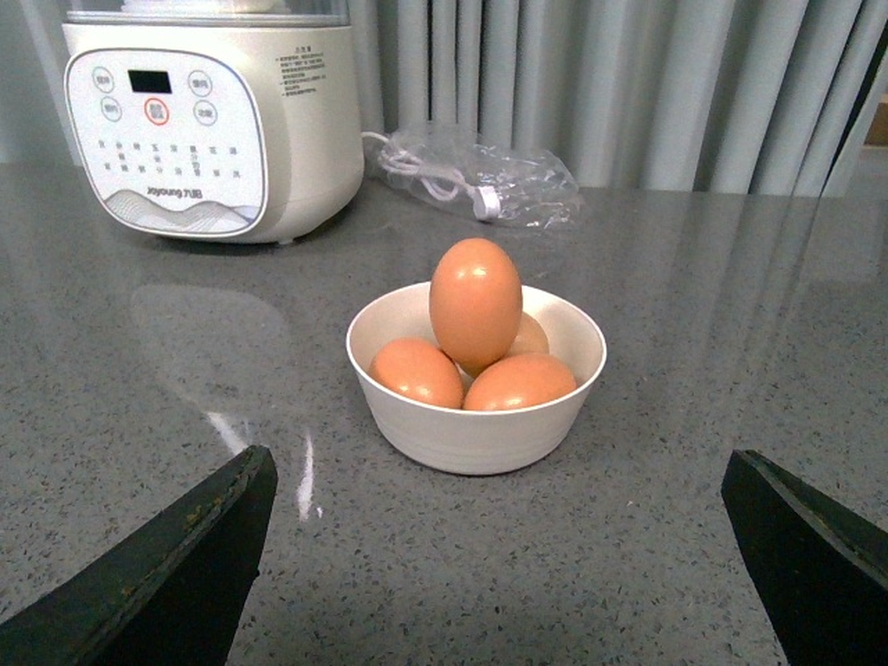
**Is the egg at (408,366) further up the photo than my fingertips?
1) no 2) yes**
2

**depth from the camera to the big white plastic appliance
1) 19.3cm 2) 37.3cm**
2

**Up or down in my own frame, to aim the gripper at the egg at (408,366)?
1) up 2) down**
2

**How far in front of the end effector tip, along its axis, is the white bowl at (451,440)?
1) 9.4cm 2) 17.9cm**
1

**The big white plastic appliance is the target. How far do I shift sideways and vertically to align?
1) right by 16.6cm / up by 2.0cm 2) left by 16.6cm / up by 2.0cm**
2

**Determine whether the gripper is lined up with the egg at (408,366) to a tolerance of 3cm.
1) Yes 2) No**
2

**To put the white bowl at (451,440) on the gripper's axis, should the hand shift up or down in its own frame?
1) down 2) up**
1

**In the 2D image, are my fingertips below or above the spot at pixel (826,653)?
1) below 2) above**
2

